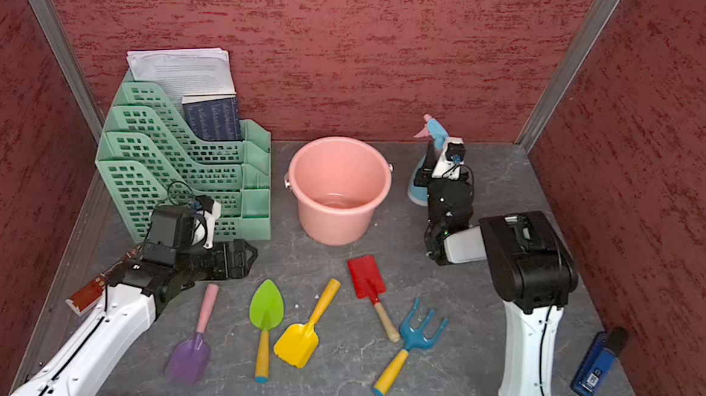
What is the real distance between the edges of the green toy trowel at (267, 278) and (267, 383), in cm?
21.2
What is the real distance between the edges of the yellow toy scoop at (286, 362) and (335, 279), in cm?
19.6
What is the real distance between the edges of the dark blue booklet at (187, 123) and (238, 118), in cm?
12.9
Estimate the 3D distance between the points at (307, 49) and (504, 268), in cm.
66.6
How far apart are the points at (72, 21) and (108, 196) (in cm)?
41.7
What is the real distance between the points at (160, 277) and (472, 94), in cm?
92.0
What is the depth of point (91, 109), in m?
1.145
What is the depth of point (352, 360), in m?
0.860
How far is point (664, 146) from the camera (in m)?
0.803
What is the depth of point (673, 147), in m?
0.782
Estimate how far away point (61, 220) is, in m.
1.044
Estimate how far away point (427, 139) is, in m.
0.994
